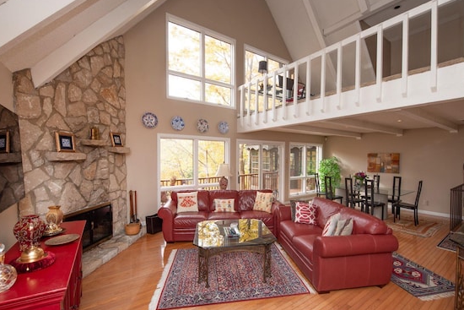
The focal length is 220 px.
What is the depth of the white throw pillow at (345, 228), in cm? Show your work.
Endpoints: (336, 227), (353, 227)
True span ≈ 21.4 cm
Apparent span = 353 - 336 = 17 px
Distance = focal length · true span / apparent span = 220 · 21.4 / 17 = 276.9 cm
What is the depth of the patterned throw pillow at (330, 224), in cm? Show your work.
Endpoints: (335, 213), (327, 236)
True span ≈ 31.4 cm
Apparent span = √((335 - 327)² + (236 - 213)²) = 24 px
Distance = focal length · true span / apparent span = 220 · 31.4 / 24 = 287.8 cm
